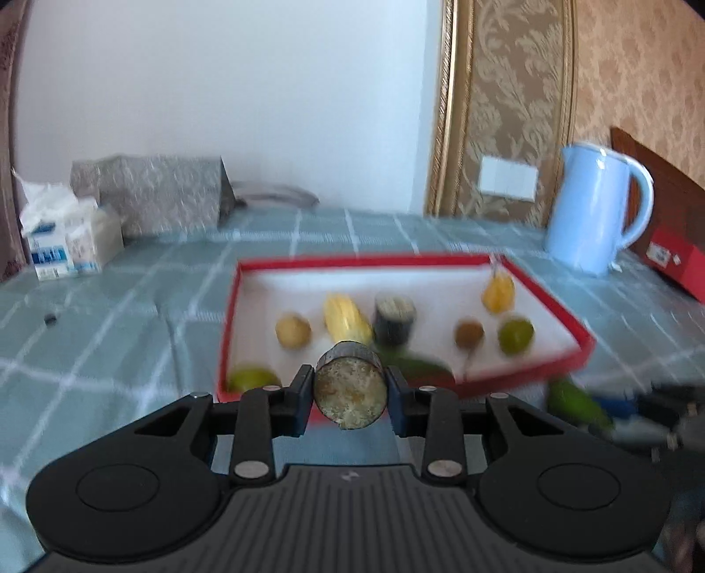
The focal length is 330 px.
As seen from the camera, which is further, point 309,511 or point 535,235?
point 535,235

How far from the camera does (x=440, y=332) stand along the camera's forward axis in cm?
30.2

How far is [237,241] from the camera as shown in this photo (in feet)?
1.540

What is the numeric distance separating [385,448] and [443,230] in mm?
492

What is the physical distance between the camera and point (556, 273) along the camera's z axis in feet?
1.542

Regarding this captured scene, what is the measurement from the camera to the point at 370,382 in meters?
0.133

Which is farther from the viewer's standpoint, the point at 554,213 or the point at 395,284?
the point at 554,213

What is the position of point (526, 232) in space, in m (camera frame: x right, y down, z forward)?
(0.394, -0.136, 0.649)

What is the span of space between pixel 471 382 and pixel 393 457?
7.1 cm

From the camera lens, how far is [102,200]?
40.7 centimetres

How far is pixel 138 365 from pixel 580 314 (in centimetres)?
49.8

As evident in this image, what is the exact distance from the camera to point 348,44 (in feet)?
2.024

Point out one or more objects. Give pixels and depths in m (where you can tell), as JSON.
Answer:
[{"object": "red tray", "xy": [352, 260], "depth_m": 0.361}, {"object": "red box", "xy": [674, 260]}, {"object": "green round fruit", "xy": [515, 334], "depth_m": 0.264}]

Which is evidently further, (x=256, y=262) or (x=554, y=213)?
(x=554, y=213)

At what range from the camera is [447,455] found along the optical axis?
65 millimetres

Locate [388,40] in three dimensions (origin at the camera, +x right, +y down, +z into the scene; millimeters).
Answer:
(96, -609, 620)

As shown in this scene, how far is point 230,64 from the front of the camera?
606 mm

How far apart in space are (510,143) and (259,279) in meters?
0.698
